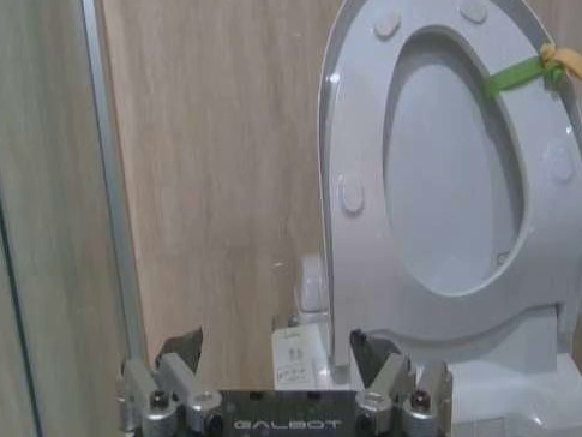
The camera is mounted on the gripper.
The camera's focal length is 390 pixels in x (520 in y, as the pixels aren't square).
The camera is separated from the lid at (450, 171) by 63 centimeters.
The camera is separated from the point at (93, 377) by 83 centimeters.
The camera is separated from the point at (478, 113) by 63 centimeters.
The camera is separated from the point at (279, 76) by 87 centimeters.
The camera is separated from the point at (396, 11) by 63 centimeters.
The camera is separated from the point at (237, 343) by 92 centimeters.
